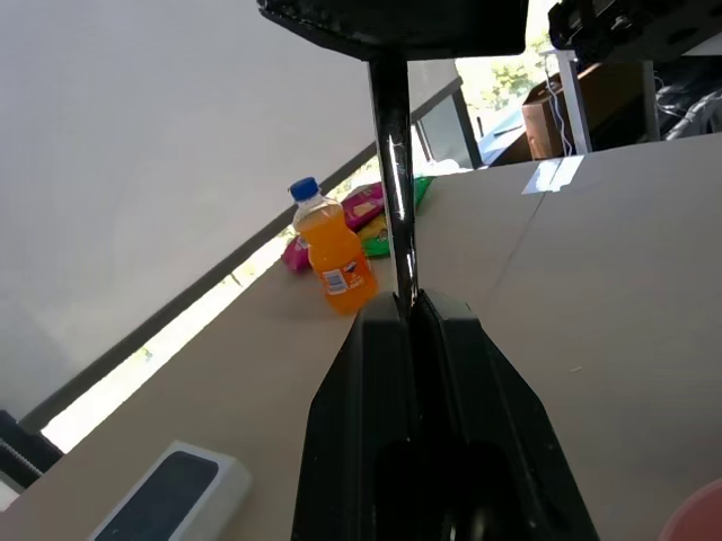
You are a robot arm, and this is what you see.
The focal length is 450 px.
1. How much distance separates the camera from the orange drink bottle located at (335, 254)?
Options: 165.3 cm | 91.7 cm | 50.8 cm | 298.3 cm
50.8 cm
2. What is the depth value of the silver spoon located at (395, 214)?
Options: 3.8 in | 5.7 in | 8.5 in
3.8 in
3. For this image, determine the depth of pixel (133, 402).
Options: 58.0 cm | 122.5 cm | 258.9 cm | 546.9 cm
58.0 cm
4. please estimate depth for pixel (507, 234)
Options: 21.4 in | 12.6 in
21.4 in
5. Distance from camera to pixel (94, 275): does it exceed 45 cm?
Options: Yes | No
Yes
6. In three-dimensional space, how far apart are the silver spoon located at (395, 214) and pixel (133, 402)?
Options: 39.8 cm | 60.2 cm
60.2 cm
